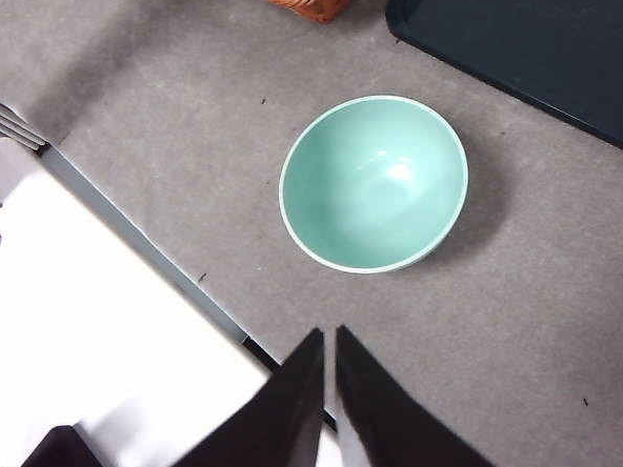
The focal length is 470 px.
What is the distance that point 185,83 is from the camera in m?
0.447

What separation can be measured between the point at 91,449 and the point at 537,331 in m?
0.328

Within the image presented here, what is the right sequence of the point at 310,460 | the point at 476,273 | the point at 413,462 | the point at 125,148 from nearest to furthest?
the point at 413,462 → the point at 310,460 → the point at 476,273 → the point at 125,148

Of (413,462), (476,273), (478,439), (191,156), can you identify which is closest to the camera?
(413,462)

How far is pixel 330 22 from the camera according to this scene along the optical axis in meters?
0.412

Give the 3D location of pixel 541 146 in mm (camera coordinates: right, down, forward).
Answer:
(158, -60, 322)

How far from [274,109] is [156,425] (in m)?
0.264

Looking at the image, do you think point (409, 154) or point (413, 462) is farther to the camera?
point (409, 154)

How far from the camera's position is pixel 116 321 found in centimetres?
39.0

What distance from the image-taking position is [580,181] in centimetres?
30.7

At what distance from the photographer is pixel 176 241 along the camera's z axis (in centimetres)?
39.7

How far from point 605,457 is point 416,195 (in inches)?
7.59

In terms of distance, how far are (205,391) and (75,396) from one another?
0.378 ft

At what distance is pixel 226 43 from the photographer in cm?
44.5

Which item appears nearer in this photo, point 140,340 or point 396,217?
point 396,217

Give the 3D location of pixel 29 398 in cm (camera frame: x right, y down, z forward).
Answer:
(-22.8, 13.4, 39.5)

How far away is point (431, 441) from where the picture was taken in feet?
0.236

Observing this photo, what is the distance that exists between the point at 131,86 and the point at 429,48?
0.286 metres

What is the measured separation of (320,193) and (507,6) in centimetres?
20.4

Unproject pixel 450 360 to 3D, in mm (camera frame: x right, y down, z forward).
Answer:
(89, 81, 301)

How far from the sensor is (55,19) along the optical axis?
0.539m

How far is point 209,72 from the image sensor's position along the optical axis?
0.441 metres

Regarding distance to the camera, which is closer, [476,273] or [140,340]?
[476,273]
